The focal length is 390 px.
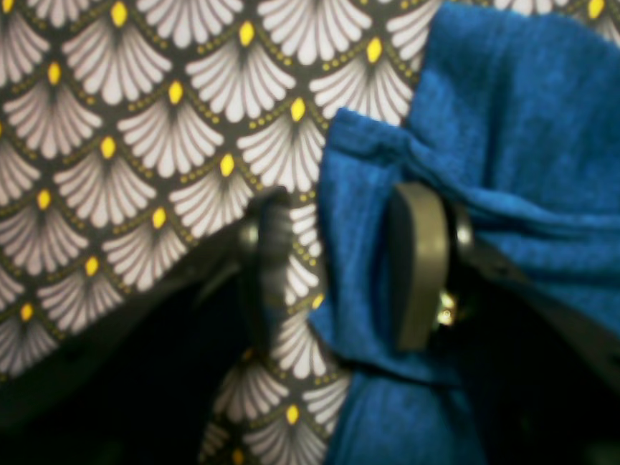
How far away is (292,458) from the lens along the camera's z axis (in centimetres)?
13.3

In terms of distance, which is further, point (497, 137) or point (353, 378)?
point (353, 378)

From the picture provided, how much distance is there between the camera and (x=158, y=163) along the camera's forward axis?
0.422ft

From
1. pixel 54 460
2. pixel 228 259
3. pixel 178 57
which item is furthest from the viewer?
pixel 178 57

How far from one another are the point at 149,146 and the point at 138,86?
0.019m

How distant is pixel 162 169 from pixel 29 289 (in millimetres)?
64

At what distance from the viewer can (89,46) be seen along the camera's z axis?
0.127 metres

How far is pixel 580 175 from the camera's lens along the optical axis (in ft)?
0.320

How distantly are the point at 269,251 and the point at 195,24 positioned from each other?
2.95 inches

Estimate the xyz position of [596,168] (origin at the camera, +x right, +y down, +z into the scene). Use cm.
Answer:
(7.8, -1.8, 9.9)

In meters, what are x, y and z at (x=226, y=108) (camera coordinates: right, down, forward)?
(-0.025, -0.038, 0.123)

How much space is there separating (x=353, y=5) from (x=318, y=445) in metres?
0.140

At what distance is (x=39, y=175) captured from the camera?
13.5cm

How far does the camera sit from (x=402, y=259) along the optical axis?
9.4 centimetres

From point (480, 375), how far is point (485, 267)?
2.4 centimetres

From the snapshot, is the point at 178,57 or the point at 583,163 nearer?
the point at 583,163

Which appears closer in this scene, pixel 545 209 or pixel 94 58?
pixel 545 209

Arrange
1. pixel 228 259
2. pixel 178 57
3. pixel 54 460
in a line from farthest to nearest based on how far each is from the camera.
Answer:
pixel 178 57, pixel 228 259, pixel 54 460

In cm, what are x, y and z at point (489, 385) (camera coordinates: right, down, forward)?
(3.8, 3.3, 8.0)

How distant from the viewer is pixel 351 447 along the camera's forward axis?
0.122 metres

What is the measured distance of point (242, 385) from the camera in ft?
0.438

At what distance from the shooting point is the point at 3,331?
145 mm

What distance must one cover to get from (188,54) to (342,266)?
0.080 meters
